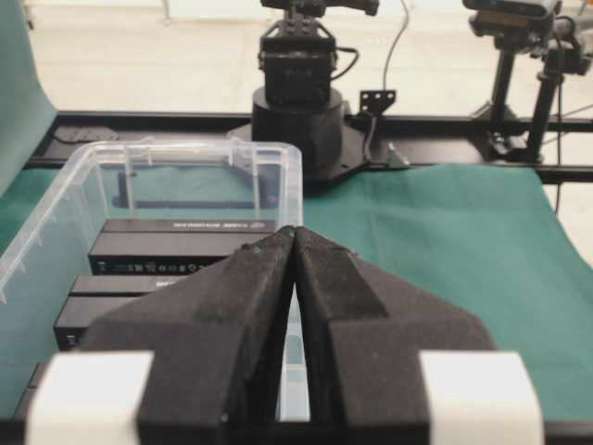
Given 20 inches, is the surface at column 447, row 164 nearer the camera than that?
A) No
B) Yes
A)
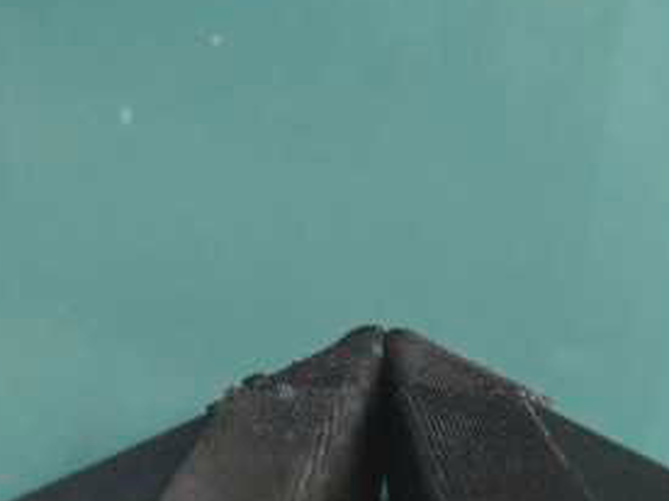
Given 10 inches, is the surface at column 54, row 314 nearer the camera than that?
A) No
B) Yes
A)
